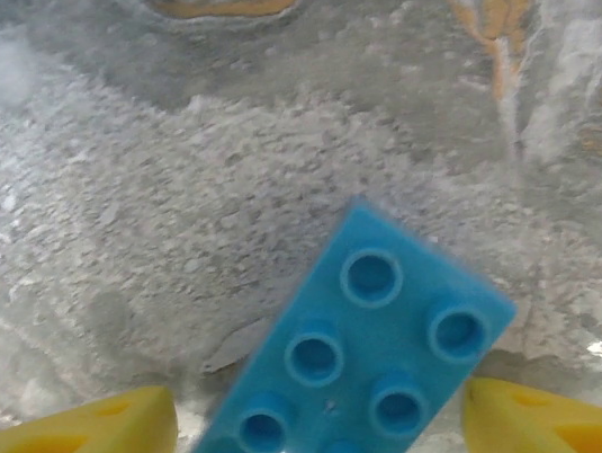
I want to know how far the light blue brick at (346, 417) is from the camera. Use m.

0.078

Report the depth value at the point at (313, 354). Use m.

0.077

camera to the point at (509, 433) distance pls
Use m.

0.072

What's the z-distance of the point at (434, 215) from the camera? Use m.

0.086

